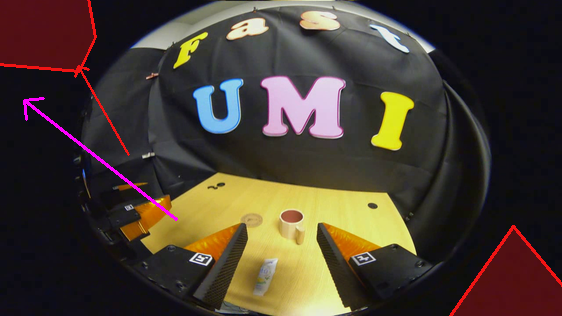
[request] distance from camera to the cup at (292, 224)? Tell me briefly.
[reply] About 36.2 cm from the camera.
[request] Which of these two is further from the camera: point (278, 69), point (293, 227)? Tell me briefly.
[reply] Point (278, 69) lies farther out.
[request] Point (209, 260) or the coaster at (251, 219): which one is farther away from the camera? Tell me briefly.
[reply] The coaster at (251, 219), I'd say.
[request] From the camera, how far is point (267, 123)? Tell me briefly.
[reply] About 62.1 cm from the camera.
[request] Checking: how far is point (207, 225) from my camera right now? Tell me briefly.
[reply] About 45.2 cm from the camera.
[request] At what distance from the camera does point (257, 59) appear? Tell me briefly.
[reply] About 47.8 cm.
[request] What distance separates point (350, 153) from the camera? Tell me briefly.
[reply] Somewhere near 57.9 cm.
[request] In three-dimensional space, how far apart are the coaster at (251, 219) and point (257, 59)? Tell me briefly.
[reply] 78.6 cm or so.
